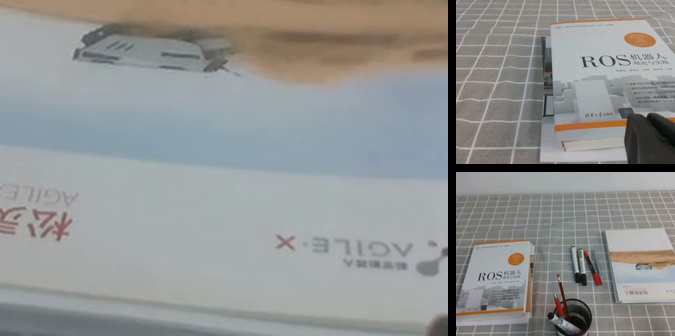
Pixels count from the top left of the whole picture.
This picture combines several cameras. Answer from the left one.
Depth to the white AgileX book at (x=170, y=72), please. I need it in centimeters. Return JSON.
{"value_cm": 34.7}
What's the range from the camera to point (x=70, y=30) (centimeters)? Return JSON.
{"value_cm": 36.2}
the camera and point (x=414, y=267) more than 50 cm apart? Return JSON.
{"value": false}
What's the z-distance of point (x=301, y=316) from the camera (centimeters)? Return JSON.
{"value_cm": 27.2}
